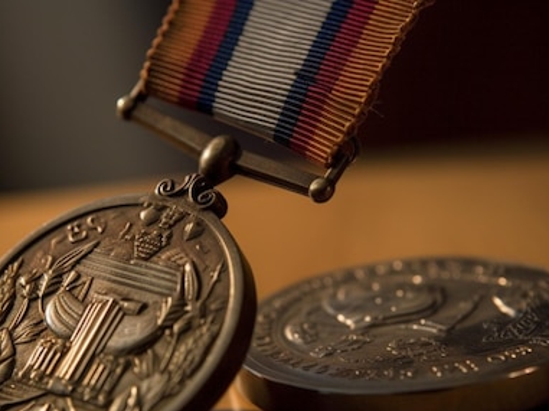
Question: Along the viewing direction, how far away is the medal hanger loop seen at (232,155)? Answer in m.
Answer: 0.195 metres

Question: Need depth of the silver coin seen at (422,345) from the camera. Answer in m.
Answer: 0.188 metres

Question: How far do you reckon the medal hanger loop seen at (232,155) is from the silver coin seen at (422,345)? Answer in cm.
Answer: 3.0 centimetres

